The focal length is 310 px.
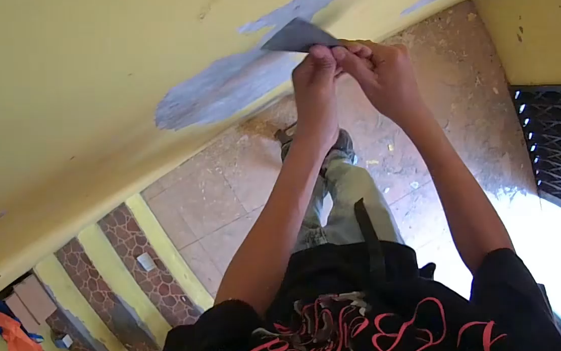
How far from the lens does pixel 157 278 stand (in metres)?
1.811

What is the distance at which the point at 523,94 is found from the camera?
5.497 feet

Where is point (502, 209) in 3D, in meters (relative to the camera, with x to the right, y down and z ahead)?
(1.629, 0.248, 1.835)

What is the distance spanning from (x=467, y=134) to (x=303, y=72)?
1893 mm

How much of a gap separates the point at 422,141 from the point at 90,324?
83.78 inches

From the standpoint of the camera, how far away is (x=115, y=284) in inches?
74.67

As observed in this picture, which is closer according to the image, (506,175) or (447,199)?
(447,199)

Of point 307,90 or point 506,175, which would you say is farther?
point 506,175

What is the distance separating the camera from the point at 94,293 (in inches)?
63.31

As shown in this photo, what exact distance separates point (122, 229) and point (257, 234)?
171.1 cm

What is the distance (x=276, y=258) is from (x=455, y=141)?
189.4 centimetres

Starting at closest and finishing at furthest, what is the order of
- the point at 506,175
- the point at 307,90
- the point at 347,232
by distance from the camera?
the point at 307,90 → the point at 347,232 → the point at 506,175

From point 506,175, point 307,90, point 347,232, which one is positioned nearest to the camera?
point 307,90

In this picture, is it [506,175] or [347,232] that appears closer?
[347,232]

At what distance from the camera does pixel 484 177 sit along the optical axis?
5.983ft

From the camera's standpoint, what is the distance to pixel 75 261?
157.2 cm

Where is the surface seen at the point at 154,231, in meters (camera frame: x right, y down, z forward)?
(-0.844, 0.374, 1.938)

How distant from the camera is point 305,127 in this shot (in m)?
0.341

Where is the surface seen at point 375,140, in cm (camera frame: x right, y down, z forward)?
(57.0, -21.0, 179.7)

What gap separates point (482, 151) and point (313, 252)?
1849 millimetres

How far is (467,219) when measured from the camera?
0.321m

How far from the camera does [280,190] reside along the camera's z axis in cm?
35.7

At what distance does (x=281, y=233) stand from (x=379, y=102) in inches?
7.38
